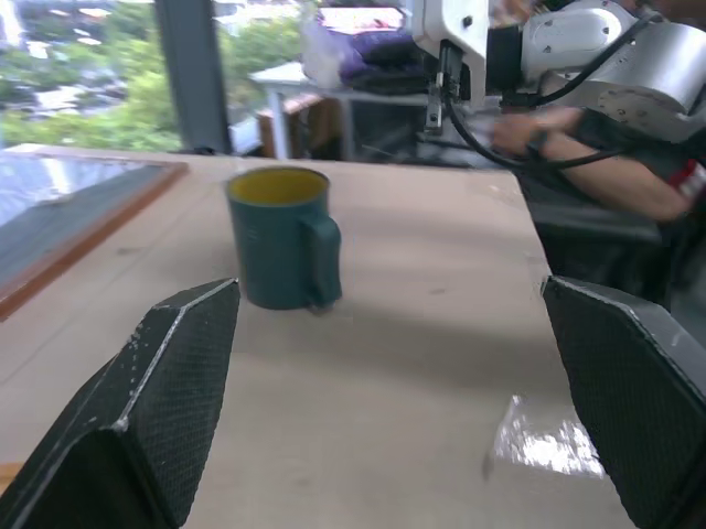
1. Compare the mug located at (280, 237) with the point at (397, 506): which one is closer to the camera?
The point at (397, 506), by the look of it.
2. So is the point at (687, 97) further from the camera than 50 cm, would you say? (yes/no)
no
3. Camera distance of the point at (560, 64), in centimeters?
It's 28.0 cm away.
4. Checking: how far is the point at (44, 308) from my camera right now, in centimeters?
33.8 cm, roughly.
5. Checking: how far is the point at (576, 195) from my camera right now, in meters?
Approximately 0.869 m.
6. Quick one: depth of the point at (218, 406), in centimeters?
Around 8.7 cm.
